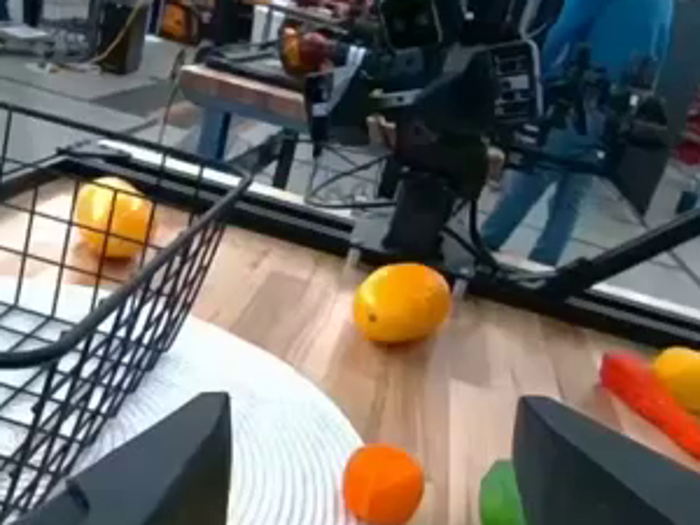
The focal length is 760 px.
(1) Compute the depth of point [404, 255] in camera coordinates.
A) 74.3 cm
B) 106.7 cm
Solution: A
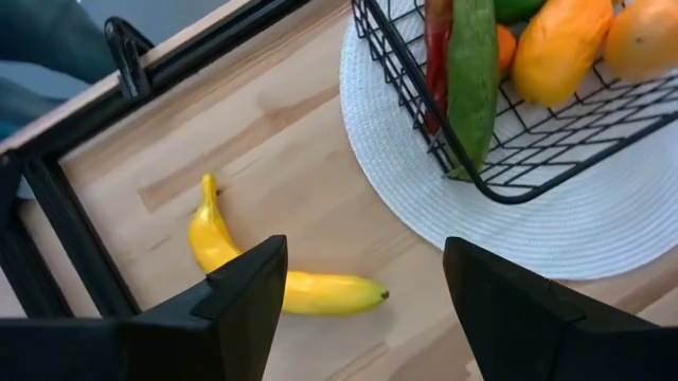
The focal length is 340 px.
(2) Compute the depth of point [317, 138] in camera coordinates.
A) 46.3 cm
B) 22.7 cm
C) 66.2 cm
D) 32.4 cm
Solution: D
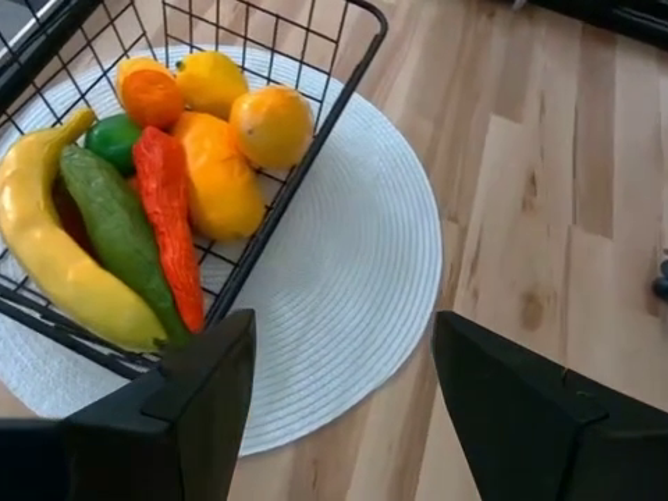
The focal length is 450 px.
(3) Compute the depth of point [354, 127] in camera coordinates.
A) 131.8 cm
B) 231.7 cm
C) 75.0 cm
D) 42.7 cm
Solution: D
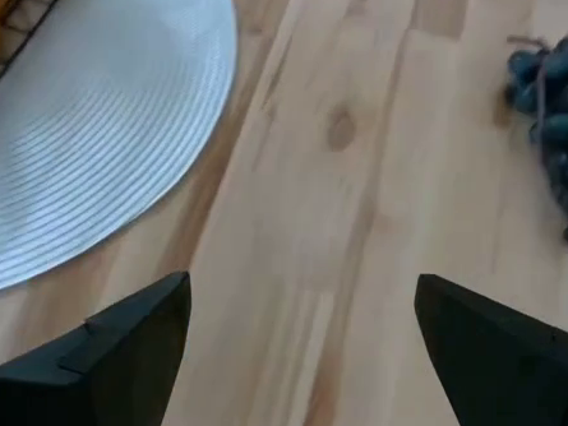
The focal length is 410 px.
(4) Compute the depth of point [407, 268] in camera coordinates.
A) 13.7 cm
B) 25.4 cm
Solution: B
